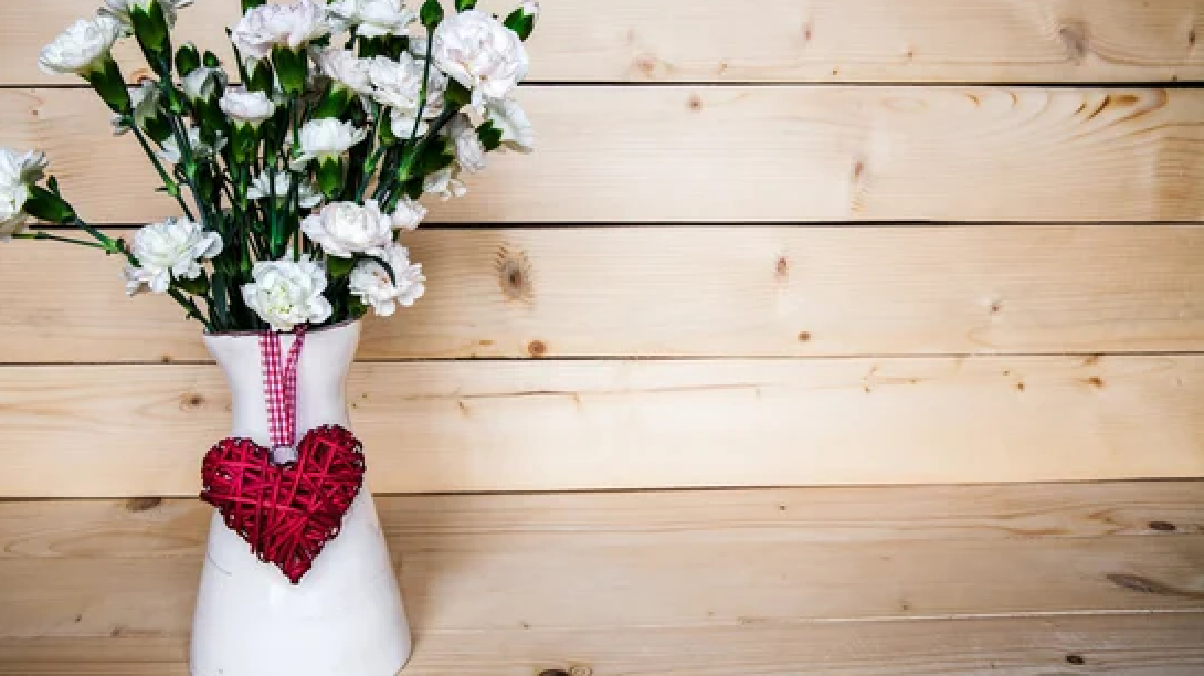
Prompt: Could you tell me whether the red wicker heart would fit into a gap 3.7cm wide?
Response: No.

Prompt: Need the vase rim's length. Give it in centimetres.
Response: 8.8

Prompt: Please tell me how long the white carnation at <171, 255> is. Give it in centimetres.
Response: 5.2

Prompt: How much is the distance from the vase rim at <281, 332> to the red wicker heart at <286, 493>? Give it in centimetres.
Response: 8.7

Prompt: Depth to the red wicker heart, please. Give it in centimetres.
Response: 93.2

